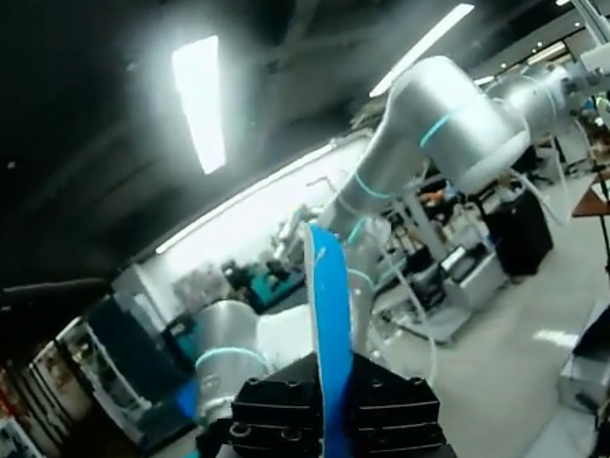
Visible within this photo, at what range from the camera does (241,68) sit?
8.198 feet

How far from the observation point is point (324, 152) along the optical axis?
191.85 inches

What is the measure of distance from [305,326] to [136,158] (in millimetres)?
3526

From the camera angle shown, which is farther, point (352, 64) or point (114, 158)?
point (352, 64)

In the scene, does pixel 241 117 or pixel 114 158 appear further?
pixel 241 117

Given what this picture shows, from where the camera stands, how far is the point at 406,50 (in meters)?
3.010

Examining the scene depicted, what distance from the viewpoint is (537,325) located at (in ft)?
3.852

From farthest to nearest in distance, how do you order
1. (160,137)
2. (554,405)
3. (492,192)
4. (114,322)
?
(160,137), (492,192), (114,322), (554,405)

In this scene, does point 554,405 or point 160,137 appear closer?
point 554,405

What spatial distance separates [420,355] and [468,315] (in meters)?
0.424

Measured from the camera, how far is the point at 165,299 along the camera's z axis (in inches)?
181.48

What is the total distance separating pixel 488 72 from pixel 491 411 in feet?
20.137

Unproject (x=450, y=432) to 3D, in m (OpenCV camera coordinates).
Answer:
(0.663, 0.951, 0.968)

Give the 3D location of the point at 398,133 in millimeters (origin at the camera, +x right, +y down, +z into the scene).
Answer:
(127, -134, 370)

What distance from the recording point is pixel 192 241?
473.3cm

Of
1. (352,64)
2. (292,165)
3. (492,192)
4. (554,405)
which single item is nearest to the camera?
(554,405)

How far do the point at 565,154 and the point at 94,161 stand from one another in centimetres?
582.0

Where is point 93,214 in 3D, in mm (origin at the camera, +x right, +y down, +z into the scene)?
(-3071, -286, 3320)

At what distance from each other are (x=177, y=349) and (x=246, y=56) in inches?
99.44

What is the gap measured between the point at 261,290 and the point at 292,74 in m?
2.475

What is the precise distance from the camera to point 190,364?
167.5 centimetres

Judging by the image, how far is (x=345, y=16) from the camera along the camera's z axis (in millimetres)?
2276

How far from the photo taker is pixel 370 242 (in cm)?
58.1
